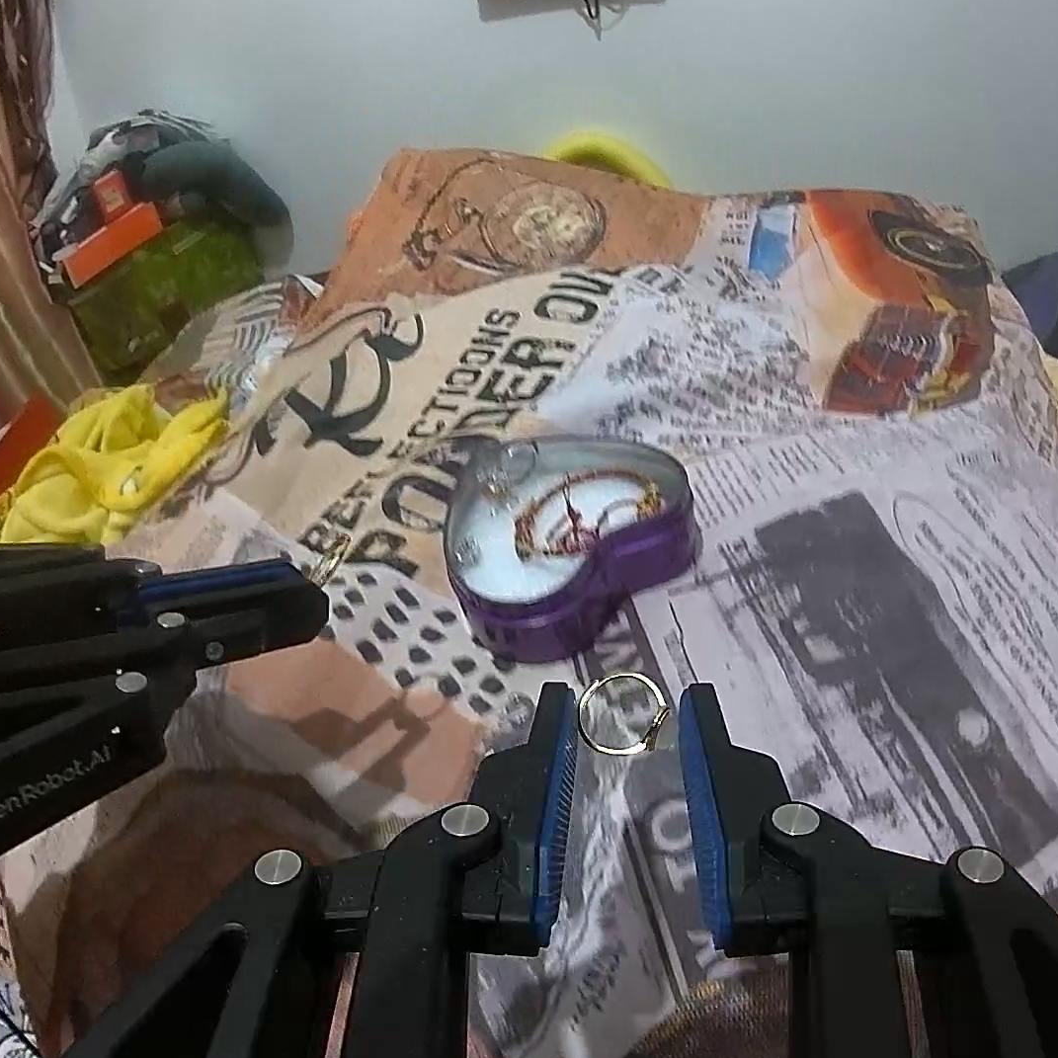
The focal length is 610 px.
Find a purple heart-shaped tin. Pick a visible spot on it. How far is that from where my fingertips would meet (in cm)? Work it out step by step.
Where the fingertips would meet: pixel (622, 722), depth ≈ 12.9 cm
Purple heart-shaped tin: pixel (638, 554), depth ≈ 22.6 cm
Forward = object depth - fingertip depth = 22.6 - 12.9 = 9.7 cm
Right of the fingertips ≈ 0.7 cm
Down from the fingertips ≈ -3.6 cm
Distance = sqrt(forward^2 + right^2 + down^2) = sqrt(9.7^2 + 0.7^2 + (-3.6)^2) = 10.4 cm
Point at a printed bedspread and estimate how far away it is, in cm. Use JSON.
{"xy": [885, 594], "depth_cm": 21.7}
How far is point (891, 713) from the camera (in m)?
0.182
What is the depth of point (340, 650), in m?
0.215
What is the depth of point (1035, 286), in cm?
101.5
